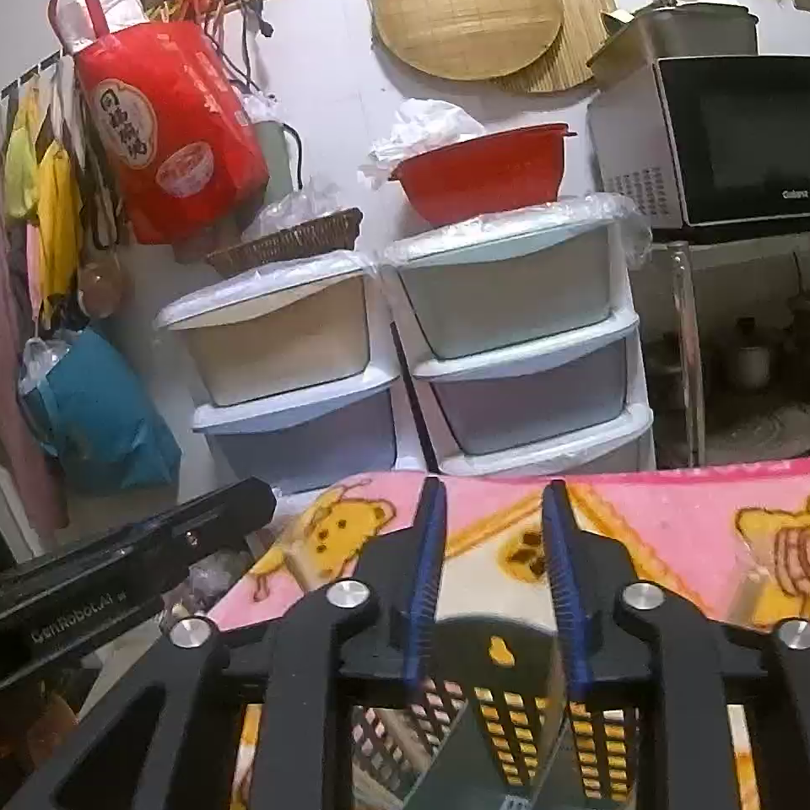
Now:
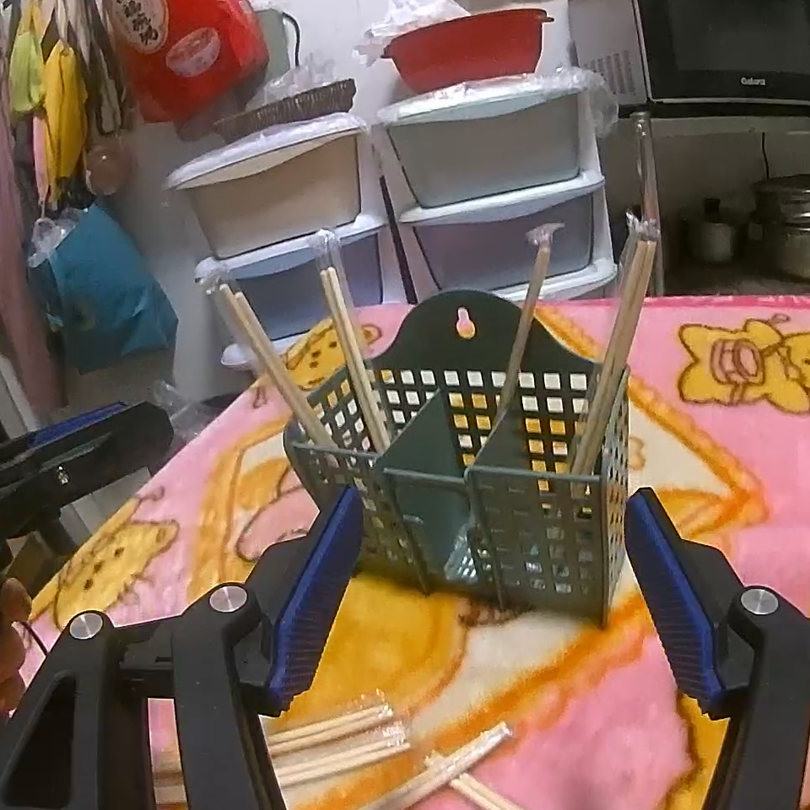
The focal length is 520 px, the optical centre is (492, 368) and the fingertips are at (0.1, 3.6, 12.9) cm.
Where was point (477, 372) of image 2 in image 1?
[515, 696]
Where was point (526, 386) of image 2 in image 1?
[576, 717]
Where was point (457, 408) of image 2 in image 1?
[491, 719]
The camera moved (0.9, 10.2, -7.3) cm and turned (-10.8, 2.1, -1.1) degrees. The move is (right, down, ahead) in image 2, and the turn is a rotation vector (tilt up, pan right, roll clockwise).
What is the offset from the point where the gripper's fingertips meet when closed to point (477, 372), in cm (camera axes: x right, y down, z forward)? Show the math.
Same point in image 1: (515, 696)
Lens distortion: too large to triangulate
Depth by eye ≈ 29.0 cm
Right of the camera = (x - centre x) · depth / focal length = (477 - 492) · 29.0 / 520 = -0.8 cm
Down from the camera = (y - centre y) · depth / focal length = (372 - 368) · 29.0 / 520 = 0.2 cm
Offset = (right, down, depth) - fingertips = (-0.8, 0.2, 29.0) - (0.1, 3.6, 12.9) = (-0.9, -3.4, 16.1) cm
Would the fingertips close on that exact spot? no
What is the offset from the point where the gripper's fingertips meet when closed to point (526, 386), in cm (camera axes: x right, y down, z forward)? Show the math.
Same point in image 1: (576, 717)
Lens distortion: too large to triangulate
Depth by eye ≈ 28.1 cm
Right of the camera = (x - centre x) · depth / focal length = (526 - 492) · 28.1 / 520 = 1.8 cm
Down from the camera = (y - centre y) · depth / focal length = (386 - 368) · 28.1 / 520 = 1.0 cm
Offset = (right, down, depth) - fingertips = (1.8, 1.0, 28.1) - (0.1, 3.6, 12.9) = (1.7, -2.6, 15.2) cm
Would the fingertips close on that exact spot? no
